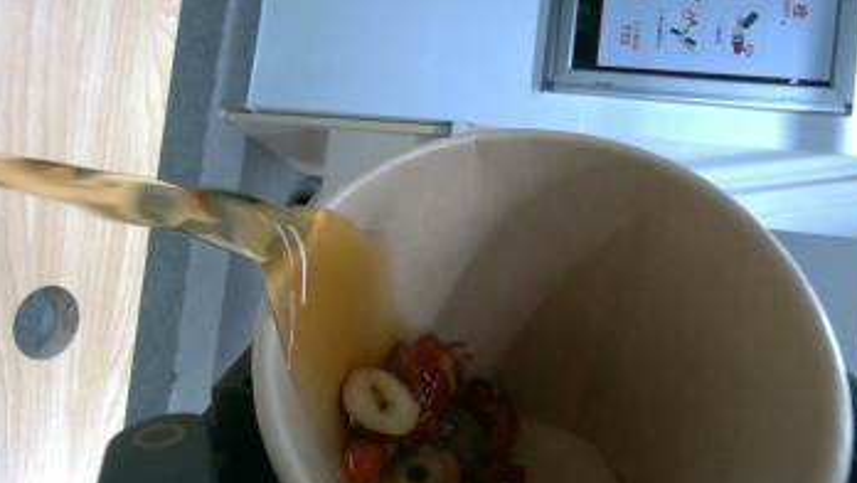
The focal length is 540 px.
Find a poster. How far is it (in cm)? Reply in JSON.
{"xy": [752, 38], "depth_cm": 137.5}
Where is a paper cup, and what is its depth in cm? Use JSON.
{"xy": [577, 259], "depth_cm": 11.5}
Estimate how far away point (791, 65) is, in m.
1.365
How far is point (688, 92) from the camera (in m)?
1.389
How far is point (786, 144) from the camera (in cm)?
136.5
